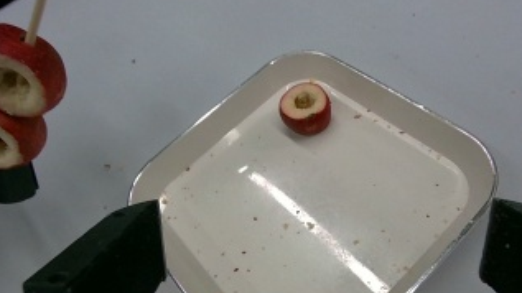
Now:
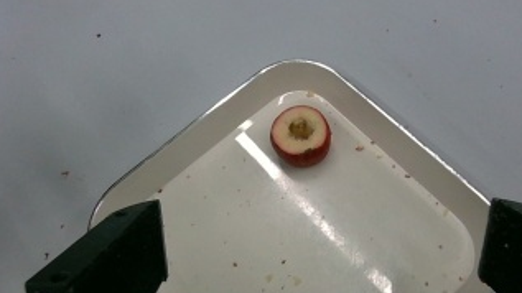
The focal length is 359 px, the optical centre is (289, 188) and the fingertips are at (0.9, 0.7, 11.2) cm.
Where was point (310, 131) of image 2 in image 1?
[312, 101]
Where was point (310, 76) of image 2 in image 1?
[310, 65]
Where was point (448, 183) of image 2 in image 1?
[440, 132]
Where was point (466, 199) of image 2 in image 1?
[458, 142]
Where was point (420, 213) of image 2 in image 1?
[416, 160]
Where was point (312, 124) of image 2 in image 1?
[313, 95]
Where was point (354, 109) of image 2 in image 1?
[350, 85]
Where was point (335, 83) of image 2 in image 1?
[331, 66]
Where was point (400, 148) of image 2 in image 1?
[393, 111]
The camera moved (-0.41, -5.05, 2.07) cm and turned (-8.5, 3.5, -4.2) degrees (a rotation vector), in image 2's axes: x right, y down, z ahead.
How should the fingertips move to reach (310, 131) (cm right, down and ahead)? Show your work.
In image 1: (312, 101)
Lens distortion: small
Corrected for the turn = (312, 101) rotated by (8.5, -3.5, 4.2) degrees = (299, 44)
Shift in y = 44 - 131 = -87 px
Pixels from centre = 44 - 188 = -144 px
Depth = (focal length * move down - pixels from centre * move ahead) / shift = (359 * (-5.05) - (-144) * 2.07) / (-87) = (-1812.95 - (-298.08)) / (-87) = -1514.87 / (-87) = 17.4 cm
Right of the camera = (x - centre x) * depth / focal length = (310 - 289) * 17.4 / 359 = 1.0 cm
Down from the camera = (y - centre y) * depth / focal length = (131 - 188) * 17.4 / 359 = -2.8 cm
Offset = (right, down, depth) - fingertips = (1.0, -2.8, 17.4) - (0.9, 0.7, 11.2) = (0.1, -3.5, 6.2) cm
Between the fingers? no
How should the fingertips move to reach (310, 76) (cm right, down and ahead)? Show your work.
In image 1: (310, 65)
Lens distortion: small
Corrected for the turn = (310, 65) rotated by (8.5, -3.5, 4.2) degrees = (300, 3)
Shift in y = 3 - 76 = -73 px
Pixels from centre = 3 - 188 = -185 px
Depth = (focal length * move down - pixels from centre * move ahead) / shift = (359 * (-5.05) - (-185) * 2.07) / (-73) = (-1812.95 - (-382.95)) / (-73) = -1430 / (-73) = 19.6 cm
Right of the camera = (x - centre x) * depth / focal length = (310 - 289) * 19.6 / 359 = 1.1 cm
Down from the camera = (y - centre y) * depth / focal length = (76 - 188) * 19.6 / 359 = -6.1 cm
Offset = (right, down, depth) - fingertips = (1.1, -6.1, 19.6) - (0.9, 0.7, 11.2) = (0.2, -6.8, 8.4) cm
Between the fingers? no
